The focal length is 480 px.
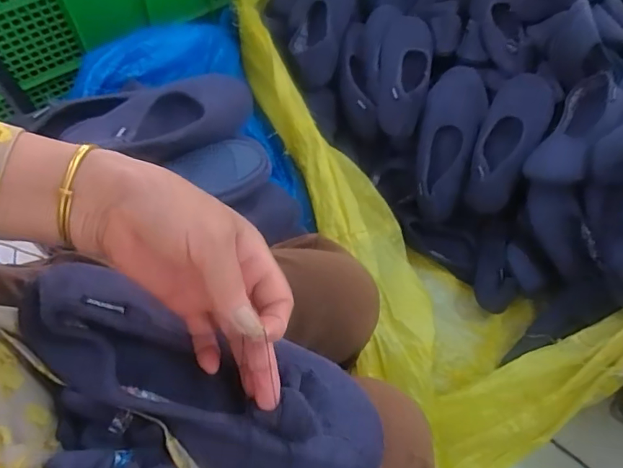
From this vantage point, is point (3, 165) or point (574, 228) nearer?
point (3, 165)

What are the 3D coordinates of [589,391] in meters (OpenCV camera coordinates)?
(0.400, 0.227, 0.676)

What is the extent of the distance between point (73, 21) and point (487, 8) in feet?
2.636

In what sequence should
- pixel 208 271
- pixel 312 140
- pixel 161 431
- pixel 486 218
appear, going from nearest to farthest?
pixel 208 271
pixel 161 431
pixel 312 140
pixel 486 218

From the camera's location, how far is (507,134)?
0.869 m

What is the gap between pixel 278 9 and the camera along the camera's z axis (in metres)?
1.189

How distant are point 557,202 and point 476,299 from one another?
0.740 ft

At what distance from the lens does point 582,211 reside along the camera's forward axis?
2.722 ft

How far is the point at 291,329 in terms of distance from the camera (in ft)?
1.208

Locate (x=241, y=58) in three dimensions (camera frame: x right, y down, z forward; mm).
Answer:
(-138, -345, 948)

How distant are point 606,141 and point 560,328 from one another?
32.4 cm

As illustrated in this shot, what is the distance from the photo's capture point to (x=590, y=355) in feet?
2.274

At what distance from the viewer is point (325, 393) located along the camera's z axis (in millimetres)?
315

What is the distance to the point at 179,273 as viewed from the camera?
29.2 cm

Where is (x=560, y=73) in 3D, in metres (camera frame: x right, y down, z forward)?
(0.463, -0.297, 0.873)

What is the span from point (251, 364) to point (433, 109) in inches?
27.65

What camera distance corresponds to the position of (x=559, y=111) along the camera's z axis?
0.892 meters

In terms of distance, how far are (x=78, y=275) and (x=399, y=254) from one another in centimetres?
57.4

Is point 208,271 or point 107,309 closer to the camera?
point 208,271

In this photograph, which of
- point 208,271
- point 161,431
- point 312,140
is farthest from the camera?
point 312,140

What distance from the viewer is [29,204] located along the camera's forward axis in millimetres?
275

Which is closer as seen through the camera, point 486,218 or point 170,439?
point 170,439

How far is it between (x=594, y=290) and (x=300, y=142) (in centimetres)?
56.8
